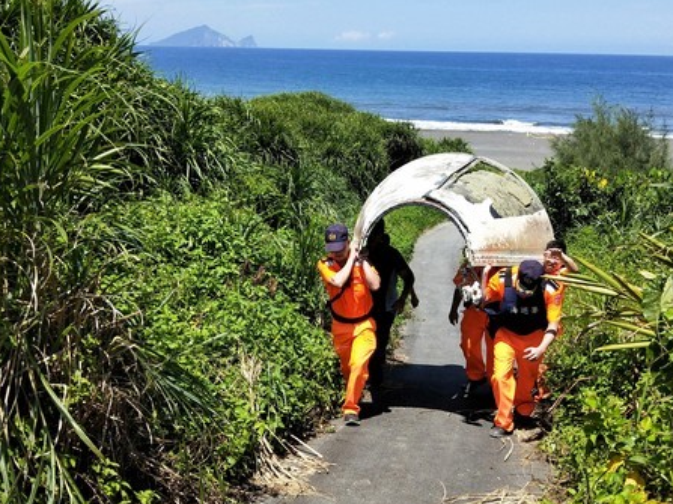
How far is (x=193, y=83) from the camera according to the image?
1289 cm

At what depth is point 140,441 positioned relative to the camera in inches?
238

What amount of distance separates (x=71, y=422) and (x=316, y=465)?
269 centimetres

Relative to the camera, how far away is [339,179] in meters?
17.6

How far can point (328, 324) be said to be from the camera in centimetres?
1009

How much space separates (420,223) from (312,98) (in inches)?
233

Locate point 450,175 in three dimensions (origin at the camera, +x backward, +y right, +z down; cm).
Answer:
(-849, 118, -79)

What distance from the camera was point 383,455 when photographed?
24.1 feet

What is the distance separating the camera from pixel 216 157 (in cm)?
1183

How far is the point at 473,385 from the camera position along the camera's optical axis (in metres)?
8.90

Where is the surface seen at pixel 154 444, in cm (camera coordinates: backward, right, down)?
(-613, -134, 142)

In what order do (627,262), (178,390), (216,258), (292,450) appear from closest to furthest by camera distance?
(178,390), (292,450), (216,258), (627,262)

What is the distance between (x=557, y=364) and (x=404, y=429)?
5.59ft

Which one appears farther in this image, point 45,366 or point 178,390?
point 178,390

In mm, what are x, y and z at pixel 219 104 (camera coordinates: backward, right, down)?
(-14717, -2068, -2604)

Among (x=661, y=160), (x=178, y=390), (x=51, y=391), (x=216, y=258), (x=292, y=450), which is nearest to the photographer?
(x=51, y=391)

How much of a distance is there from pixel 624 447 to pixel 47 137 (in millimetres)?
4014

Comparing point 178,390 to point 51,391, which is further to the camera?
point 178,390

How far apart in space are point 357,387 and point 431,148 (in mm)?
19034

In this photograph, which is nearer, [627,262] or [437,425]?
[437,425]

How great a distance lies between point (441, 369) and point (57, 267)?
5794mm

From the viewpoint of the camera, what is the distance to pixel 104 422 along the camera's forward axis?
557 centimetres

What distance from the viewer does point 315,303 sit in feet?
32.3
